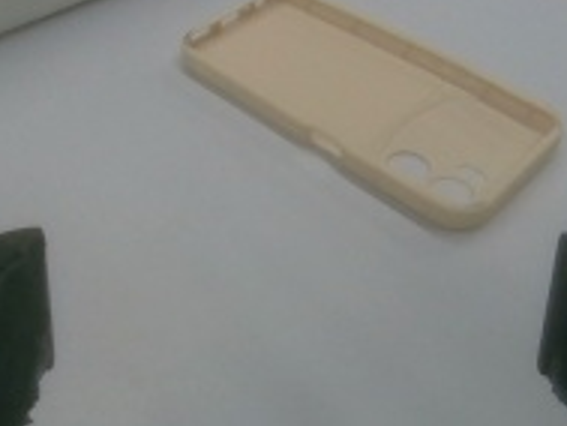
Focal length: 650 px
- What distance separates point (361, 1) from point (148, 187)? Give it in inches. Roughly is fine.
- 7 in or so.
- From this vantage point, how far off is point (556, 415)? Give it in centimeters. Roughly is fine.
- Roughly 21 cm from the viewpoint.
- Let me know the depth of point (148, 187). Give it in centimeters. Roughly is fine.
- Around 26 cm.
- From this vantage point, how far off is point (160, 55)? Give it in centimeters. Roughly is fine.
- 32 cm, roughly.
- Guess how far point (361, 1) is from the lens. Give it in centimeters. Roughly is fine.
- It's about 36 cm away.
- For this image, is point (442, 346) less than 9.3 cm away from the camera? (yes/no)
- No
